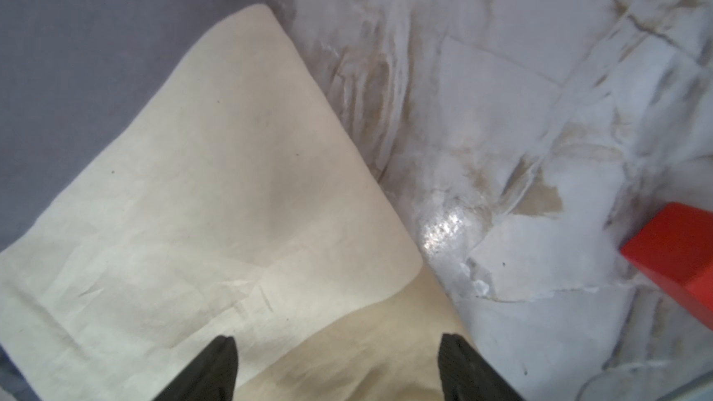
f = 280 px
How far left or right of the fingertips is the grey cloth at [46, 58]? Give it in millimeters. left: 118
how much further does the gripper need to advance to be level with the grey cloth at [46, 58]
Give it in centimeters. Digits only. 5.7
